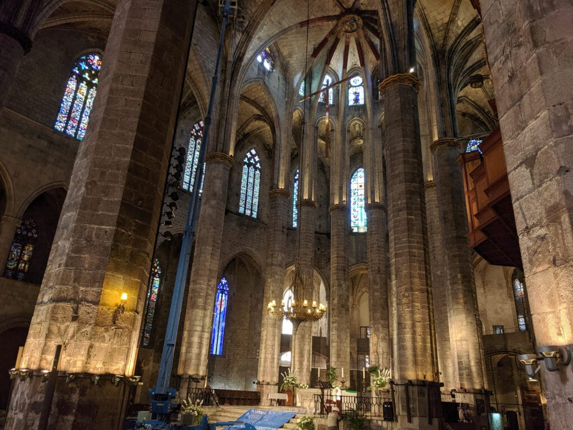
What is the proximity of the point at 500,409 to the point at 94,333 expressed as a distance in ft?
74.4

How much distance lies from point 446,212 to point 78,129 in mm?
15764

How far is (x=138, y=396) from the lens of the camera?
20219 millimetres

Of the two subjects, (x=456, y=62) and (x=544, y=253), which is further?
(x=456, y=62)

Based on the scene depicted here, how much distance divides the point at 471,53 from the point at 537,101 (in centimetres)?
1796

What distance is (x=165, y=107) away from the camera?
7.30 meters

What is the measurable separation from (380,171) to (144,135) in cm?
1666

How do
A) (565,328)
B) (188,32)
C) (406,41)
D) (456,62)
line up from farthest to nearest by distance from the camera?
(456,62)
(406,41)
(188,32)
(565,328)

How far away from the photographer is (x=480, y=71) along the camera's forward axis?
2094 cm

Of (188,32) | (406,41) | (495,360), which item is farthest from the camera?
(495,360)

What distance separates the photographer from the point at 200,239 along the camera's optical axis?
16.6 meters

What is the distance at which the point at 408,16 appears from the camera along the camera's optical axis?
14.8m

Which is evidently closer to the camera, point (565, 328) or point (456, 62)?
point (565, 328)

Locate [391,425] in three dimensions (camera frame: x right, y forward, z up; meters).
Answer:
(2.80, 11.27, -5.58)

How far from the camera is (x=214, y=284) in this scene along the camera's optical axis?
638 inches

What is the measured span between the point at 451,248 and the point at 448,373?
16.8 ft

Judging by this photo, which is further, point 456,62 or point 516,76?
point 456,62

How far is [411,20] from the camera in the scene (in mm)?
14773

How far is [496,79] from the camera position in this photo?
4527 mm

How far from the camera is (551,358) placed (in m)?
3.32

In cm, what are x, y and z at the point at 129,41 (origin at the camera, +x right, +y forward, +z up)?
(-272, 735, 301)

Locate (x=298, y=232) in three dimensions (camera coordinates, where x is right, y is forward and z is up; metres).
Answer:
(0.59, 20.66, -0.86)

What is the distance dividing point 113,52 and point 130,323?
4.61 m
